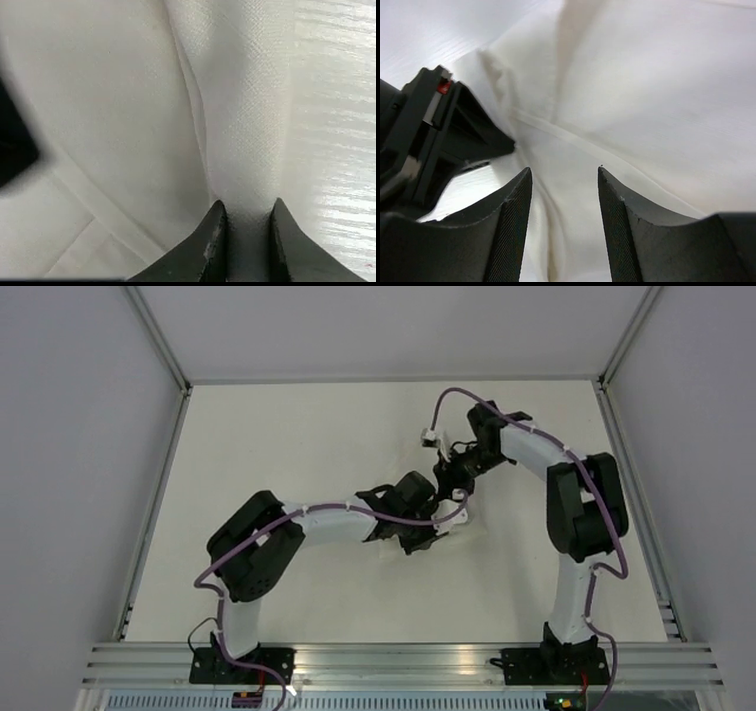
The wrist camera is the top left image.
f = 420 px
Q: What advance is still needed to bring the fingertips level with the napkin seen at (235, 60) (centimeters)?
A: Approx. 3cm
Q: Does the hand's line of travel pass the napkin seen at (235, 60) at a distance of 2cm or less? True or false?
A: False
